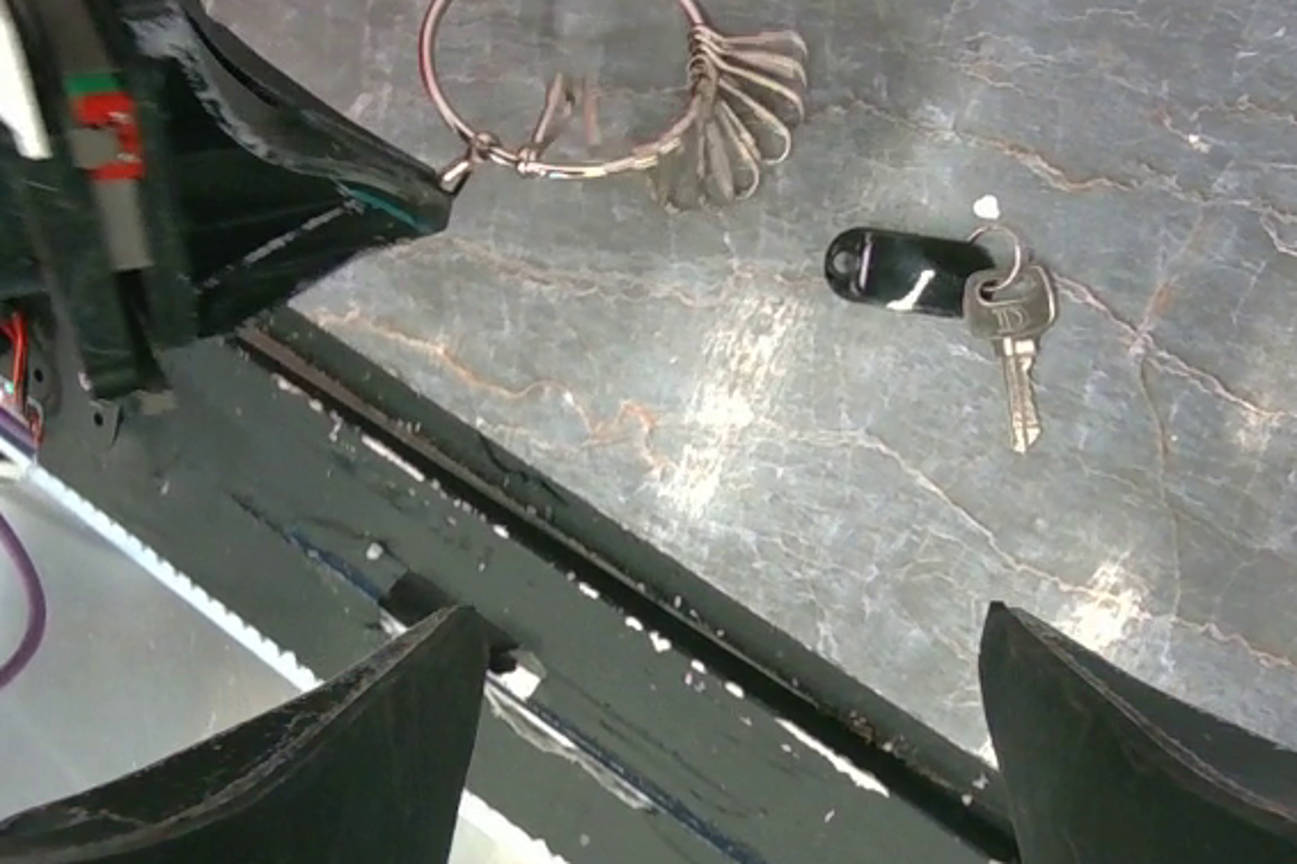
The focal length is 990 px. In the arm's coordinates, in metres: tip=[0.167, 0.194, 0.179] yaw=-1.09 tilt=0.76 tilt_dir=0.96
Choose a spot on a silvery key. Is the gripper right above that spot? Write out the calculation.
Silvery key: pixel (1016, 349)
Going straight down, the gripper lands at: (956, 452)
Offset right in the image: about 0.017 m
Offset up in the image: about 0.031 m
Image right, in the arm's axes = (cos(yaw), sin(yaw)) = (cos(-1.09), sin(-1.09)) = (0.462, -0.887)
Image up, in the arm's axes = (-sin(yaw), cos(yaw)) = (0.887, 0.462)
Move = offset right * image right + offset up * image up = 0.017 * (0.462, -0.887) + 0.031 * (0.887, 0.462) = (0.035, -0.001) m
Goal = tip + move = (0.167, 0.194) + (0.035, -0.001) = (0.202, 0.193) m
Distance to move = sqrt(0.035^2 + (-0.001)^2) = 0.035 m
Lined up (within 0.02 m)? 0.035 >= 0.02, so no
